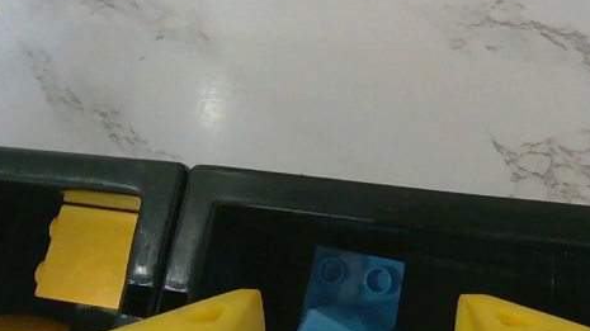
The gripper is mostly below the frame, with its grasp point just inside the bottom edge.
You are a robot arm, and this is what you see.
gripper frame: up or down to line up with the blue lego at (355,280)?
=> Shift down.
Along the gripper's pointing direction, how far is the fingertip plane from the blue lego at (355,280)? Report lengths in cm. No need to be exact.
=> Still 6 cm.
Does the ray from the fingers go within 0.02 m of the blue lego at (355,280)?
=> No
